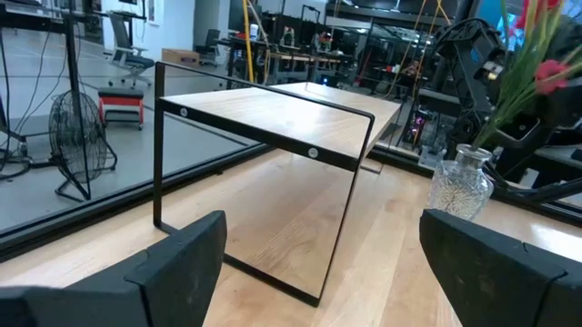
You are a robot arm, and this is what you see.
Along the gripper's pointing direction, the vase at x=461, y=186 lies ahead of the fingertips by 25.3 centimeters.
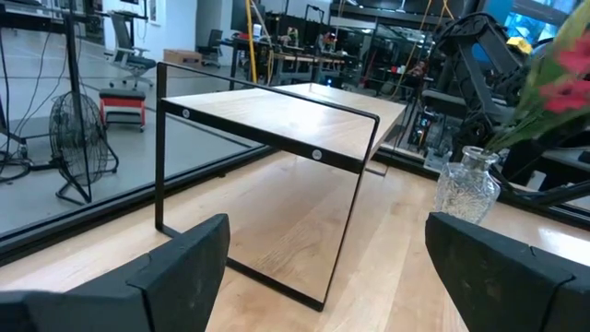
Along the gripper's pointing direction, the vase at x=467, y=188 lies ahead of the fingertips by 25.1 centimeters.
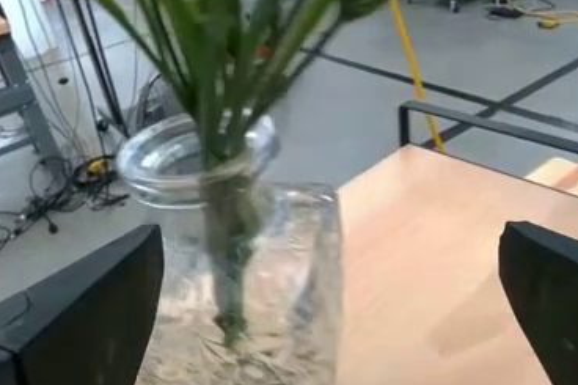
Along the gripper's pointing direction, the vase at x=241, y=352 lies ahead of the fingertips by 2.1 centimeters.
